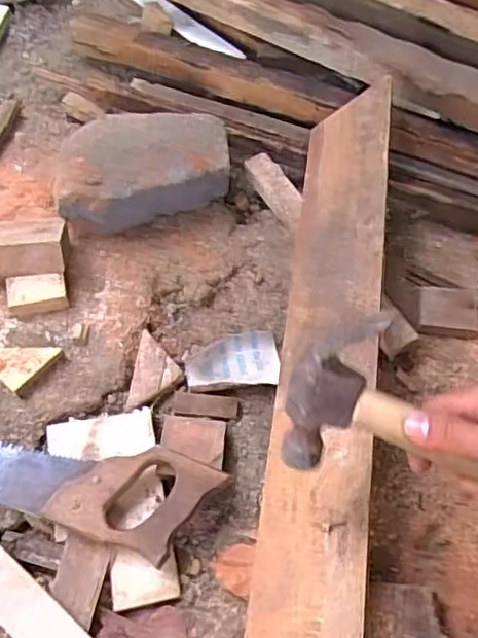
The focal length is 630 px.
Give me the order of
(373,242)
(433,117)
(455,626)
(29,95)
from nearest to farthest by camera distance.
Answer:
(455,626), (373,242), (433,117), (29,95)

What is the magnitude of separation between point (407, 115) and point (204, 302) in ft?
1.18

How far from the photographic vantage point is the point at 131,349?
0.67 m

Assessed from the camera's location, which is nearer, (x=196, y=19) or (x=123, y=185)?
(x=123, y=185)

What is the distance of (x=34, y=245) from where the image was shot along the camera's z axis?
0.66 metres

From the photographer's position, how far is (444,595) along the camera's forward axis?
0.54m

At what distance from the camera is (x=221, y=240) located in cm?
73.5

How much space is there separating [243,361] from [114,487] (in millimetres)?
190

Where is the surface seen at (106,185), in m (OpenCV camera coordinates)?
(-0.143, -0.144, 0.675)

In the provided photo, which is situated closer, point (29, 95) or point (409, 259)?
point (409, 259)

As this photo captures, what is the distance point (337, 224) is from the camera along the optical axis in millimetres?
647

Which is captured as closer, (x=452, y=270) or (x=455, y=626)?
(x=455, y=626)

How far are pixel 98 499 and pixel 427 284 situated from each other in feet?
1.39

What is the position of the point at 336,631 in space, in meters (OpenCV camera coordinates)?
(0.072, 0.229, 0.472)

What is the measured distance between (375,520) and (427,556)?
0.169ft

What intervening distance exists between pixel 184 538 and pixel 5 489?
0.17 metres

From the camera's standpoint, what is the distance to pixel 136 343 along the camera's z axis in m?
0.67

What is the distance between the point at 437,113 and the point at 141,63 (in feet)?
1.29

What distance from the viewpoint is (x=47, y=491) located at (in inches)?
22.17

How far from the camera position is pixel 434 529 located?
575 millimetres

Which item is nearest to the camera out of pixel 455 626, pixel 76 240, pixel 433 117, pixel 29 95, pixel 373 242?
pixel 455 626

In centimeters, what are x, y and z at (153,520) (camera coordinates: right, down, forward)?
(-7.5, 17.5, 55.4)

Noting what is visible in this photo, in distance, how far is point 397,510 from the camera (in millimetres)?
585
